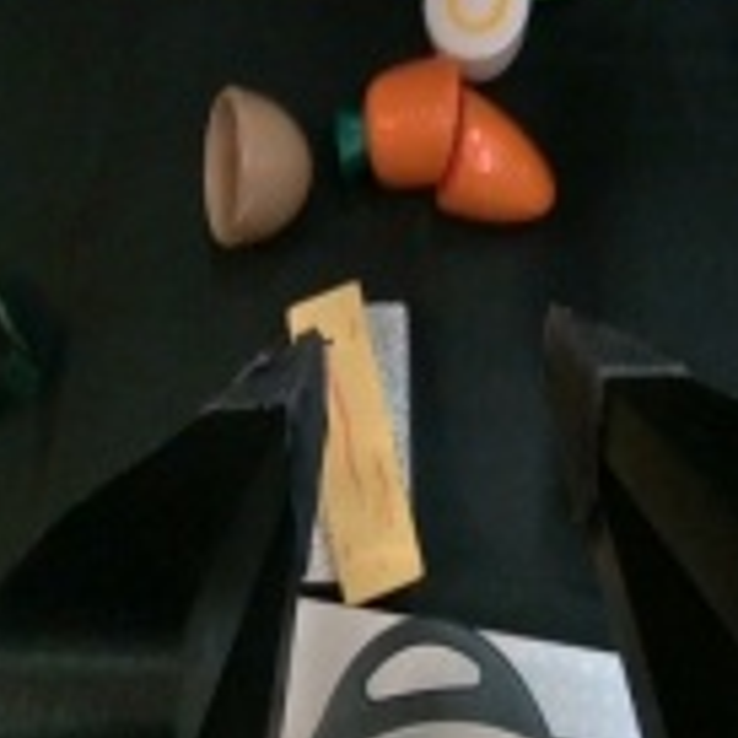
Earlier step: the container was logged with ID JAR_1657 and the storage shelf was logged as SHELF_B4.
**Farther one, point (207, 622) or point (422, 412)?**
Point (422, 412).

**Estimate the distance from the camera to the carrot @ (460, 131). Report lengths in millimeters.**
Roughly 292mm.

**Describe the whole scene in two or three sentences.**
Two dark gripper jaws reach in from the sides over a dark surface. Between and beyond them are a yellow strip lying across a grey strip, an orange toy carrot with a green top, a tan half-dome piece and part of a white round object. At the bottom is a white card with a dark grey curved design, and something dark green shows at the left edge.

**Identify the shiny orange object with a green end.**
A toy carrot

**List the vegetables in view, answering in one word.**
Carrot

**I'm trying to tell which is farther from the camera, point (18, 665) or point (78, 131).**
Point (78, 131).

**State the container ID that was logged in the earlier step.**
The container ID logged was JAR_1657.

